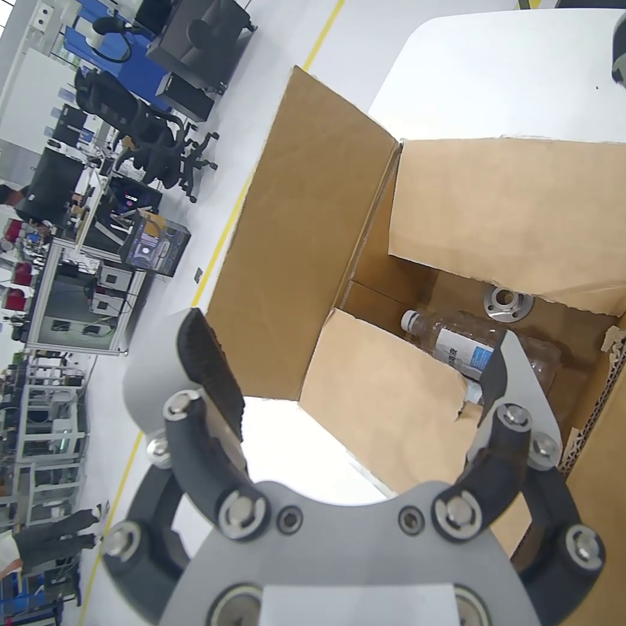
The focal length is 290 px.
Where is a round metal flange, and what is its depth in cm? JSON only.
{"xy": [508, 303], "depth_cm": 33.8}
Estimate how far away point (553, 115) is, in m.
0.356
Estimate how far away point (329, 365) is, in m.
0.304
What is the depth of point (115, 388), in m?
3.163
